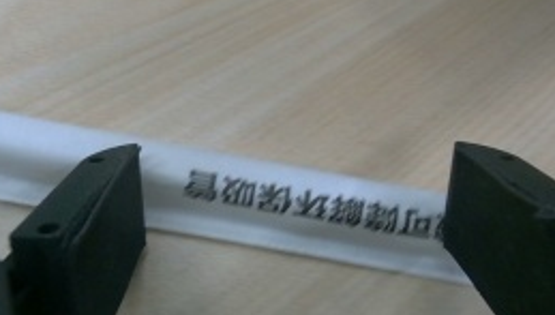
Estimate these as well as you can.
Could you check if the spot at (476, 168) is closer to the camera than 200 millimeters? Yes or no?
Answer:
Yes
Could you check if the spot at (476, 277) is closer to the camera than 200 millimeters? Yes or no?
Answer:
Yes
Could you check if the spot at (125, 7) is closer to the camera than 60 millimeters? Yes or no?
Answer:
No
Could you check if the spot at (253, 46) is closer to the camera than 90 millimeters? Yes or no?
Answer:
No
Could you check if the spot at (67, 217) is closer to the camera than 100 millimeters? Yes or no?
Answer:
Yes
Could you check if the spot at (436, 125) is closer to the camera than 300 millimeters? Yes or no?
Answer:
Yes
